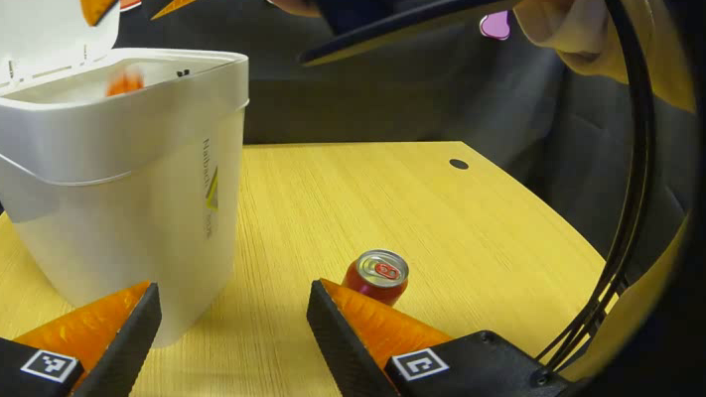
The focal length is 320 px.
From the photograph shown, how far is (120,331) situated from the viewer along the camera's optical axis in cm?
8.2

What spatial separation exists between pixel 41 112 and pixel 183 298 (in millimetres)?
206

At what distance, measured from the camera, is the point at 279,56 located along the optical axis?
1.656 ft

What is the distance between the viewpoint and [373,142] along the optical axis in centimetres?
76.6

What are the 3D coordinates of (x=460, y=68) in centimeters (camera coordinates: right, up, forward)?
(28.6, 33.0, 68.9)

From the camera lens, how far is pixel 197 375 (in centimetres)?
23.3

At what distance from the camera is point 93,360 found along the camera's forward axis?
6.2cm

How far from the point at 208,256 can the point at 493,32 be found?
0.843 metres

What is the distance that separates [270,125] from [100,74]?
40.8 centimetres

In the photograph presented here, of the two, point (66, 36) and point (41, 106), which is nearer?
point (41, 106)

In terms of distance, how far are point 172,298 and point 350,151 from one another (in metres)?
0.553

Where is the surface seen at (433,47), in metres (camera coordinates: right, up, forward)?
(0.211, 0.368, 0.638)

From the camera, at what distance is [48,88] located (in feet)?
0.523

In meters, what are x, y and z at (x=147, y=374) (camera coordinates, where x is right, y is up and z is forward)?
(-0.168, -0.202, 0.213)

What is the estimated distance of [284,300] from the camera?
0.347 meters

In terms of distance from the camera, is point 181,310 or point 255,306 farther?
point 255,306

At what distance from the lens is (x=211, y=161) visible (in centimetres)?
20.2

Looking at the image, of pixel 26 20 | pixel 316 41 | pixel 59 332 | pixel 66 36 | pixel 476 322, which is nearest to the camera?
pixel 59 332

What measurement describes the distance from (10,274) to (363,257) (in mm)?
424

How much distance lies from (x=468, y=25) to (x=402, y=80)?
0.826ft

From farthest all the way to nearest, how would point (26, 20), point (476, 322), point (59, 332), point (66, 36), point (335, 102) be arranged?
1. point (335, 102)
2. point (476, 322)
3. point (66, 36)
4. point (26, 20)
5. point (59, 332)

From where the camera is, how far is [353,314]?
122 mm

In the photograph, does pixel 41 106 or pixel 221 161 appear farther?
pixel 221 161
